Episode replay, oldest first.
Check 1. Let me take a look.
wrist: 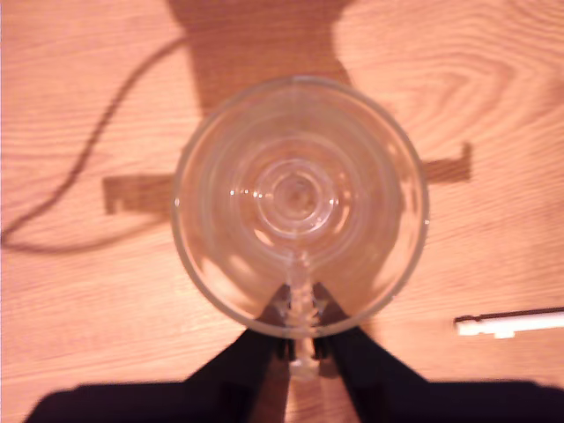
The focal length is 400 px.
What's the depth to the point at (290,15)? Approximately 19.6 cm
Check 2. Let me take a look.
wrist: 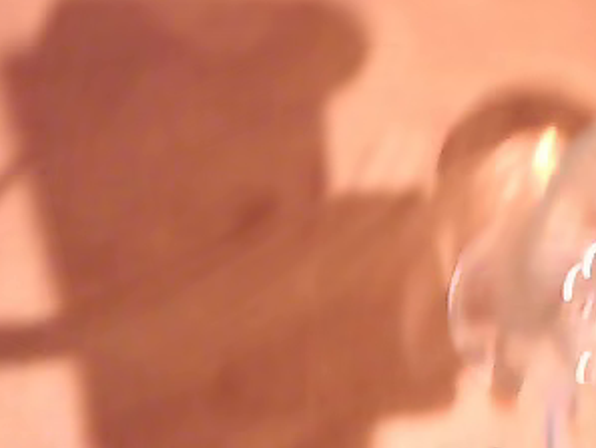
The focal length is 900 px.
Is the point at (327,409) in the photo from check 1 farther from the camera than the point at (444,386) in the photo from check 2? No
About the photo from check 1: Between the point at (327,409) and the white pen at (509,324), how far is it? Approximately 11.1 cm
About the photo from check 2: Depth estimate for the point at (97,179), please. Approximately 28.4 cm
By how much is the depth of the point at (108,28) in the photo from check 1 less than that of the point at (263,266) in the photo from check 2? 8.5 cm
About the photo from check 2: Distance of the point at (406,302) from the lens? Approximately 28.0 cm
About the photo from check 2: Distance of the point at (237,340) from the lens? Approximately 27.7 cm
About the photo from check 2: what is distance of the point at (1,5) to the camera Approximately 29.2 cm
